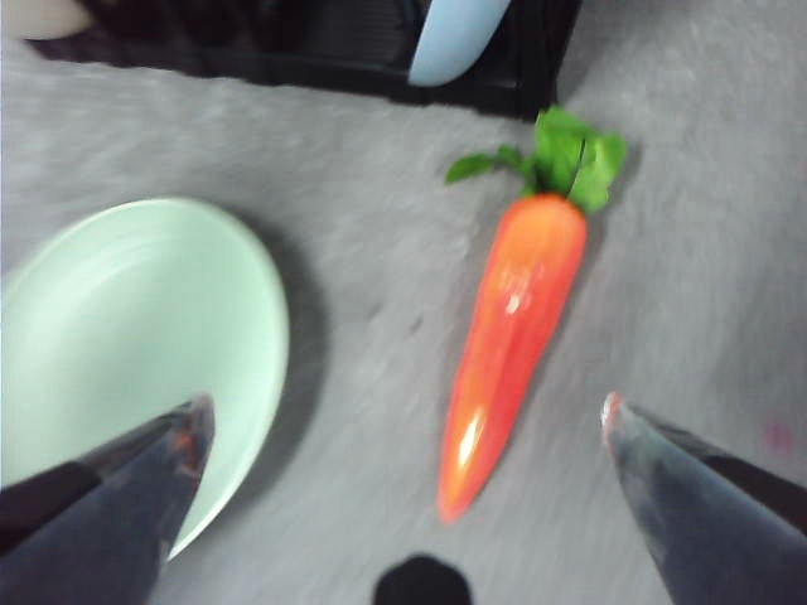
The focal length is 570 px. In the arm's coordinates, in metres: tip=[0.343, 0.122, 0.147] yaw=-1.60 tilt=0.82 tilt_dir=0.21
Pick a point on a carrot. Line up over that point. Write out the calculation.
Carrot: at (511, 347)
Going straight down, the gripper lands at: (477, 473)
Error right in the picture ≈ 0.018 m
Error up in the picture ≈ 0.049 m
Picture right, in the arm's axes = (cos(yaw), sin(yaw)) = (cos(-1.60), sin(-1.60)) = (-0.029, -1.000)
Picture up, in the arm's axes = (-sin(yaw), cos(yaw)) = (1.000, -0.029)
Move = error right × picture right + error up × picture up = 0.018 × (-0.029, -1.000) + 0.049 × (1.000, -0.029) = (0.048, -0.019) m
Goal = tip + move = (0.343, 0.122) + (0.048, -0.019) = (0.391, 0.103) m
Distance to move = √(0.048² + (-0.019)²) = 0.052 m
Lined up to begin with (within 0.02 m)? 0.052 ≥ 0.02, so no
